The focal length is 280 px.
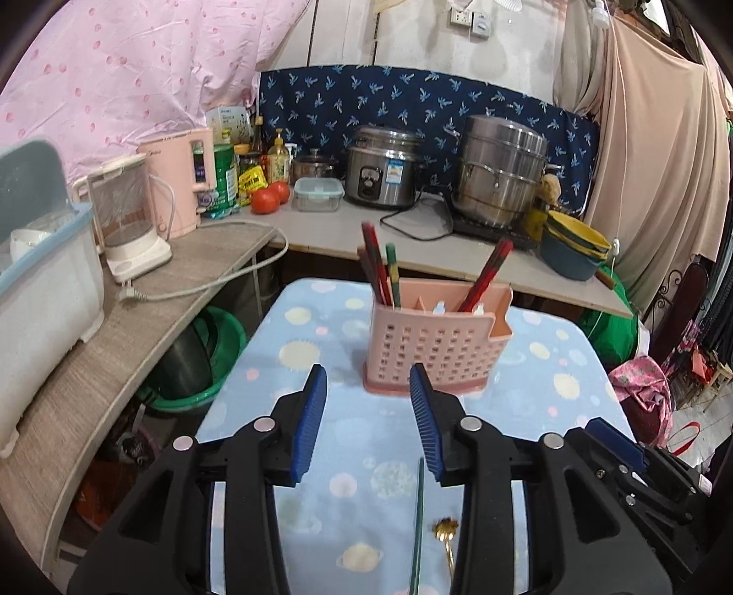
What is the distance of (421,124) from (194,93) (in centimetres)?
83.1

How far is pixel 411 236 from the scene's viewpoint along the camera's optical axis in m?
0.72

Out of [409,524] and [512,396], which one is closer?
[409,524]

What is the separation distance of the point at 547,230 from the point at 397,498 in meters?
0.79

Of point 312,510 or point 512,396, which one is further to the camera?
point 512,396

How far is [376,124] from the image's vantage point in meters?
0.95

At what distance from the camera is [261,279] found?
0.75 metres

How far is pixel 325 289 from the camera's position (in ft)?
1.84

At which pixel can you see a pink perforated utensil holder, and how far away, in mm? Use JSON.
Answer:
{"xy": [435, 343], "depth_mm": 316}

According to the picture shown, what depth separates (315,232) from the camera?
2.245 ft

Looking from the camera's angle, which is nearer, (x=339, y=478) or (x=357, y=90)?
(x=339, y=478)

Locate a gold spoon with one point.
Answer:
(447,536)

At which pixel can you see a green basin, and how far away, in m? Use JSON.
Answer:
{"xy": [230, 338], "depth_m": 0.661}

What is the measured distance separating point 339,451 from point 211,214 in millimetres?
701

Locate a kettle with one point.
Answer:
(126, 220)

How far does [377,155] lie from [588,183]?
867 millimetres

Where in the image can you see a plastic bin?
(44,275)

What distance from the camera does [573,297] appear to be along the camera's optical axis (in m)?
0.59

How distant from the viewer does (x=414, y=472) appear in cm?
27.5

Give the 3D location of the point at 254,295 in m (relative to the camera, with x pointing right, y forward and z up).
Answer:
(-0.299, 0.709, 0.003)

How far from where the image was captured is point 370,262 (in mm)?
248

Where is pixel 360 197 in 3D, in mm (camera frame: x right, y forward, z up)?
(-20, 842, 311)

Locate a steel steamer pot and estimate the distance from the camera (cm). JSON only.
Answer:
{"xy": [502, 172], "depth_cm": 64.4}
